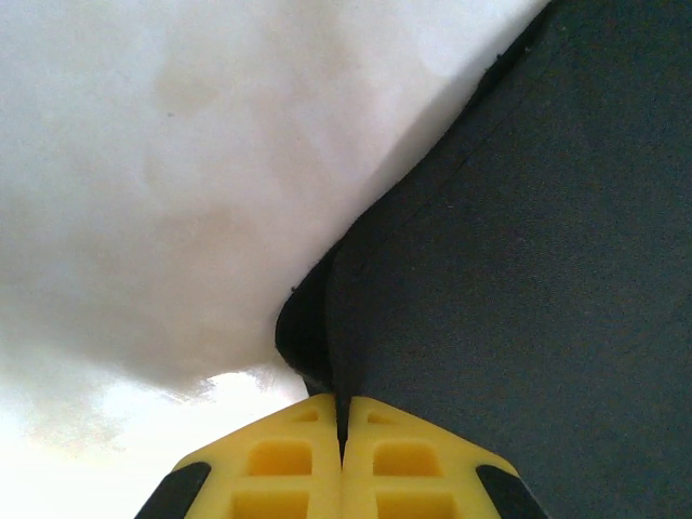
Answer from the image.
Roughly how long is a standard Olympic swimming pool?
50 metres
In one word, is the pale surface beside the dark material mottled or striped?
Mottled
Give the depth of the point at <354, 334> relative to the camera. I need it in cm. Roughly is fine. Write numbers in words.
Ten centimetres.
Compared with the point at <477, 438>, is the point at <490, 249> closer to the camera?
Yes.
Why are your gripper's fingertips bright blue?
They aren't blue; they're yellow.
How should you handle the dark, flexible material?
Pinch its edge and lift gently.
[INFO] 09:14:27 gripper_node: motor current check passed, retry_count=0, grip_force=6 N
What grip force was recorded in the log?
The log recorded a grip force of 6 N.
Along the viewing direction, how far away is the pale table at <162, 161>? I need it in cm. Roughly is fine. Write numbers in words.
Seven centimetres.
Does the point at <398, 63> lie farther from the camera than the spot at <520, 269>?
No.
